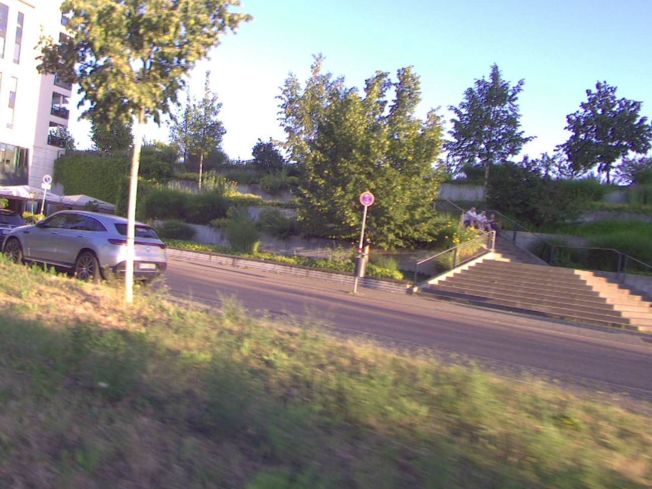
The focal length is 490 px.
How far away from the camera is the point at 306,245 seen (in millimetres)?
22778

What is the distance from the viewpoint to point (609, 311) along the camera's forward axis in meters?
16.0

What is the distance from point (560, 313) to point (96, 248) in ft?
44.8

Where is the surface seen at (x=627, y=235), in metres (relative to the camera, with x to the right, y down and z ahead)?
(11.38, -0.33, 20.40)

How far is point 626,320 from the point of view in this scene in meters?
15.5

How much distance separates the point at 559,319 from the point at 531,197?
889 centimetres

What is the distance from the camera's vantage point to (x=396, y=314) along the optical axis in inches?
516

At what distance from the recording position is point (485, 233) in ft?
74.4

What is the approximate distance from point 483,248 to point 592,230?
7738mm

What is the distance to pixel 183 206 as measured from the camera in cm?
2596

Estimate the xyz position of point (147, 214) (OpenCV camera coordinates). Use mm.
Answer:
(-10063, -1610, 26974)

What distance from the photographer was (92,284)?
30.8ft

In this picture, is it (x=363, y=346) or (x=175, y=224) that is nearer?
(x=363, y=346)

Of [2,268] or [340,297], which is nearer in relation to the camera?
[2,268]

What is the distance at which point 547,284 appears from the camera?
1785 centimetres

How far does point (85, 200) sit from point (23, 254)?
1168 inches

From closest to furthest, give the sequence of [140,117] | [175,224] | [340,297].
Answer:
[140,117] → [340,297] → [175,224]

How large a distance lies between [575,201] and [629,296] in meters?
9.21

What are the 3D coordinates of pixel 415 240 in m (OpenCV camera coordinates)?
(3.79, -0.15, 22.02)

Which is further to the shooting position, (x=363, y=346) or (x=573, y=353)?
(x=573, y=353)

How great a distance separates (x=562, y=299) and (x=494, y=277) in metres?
2.37

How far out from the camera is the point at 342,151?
60.9 feet

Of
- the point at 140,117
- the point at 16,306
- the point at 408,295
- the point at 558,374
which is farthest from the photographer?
the point at 408,295
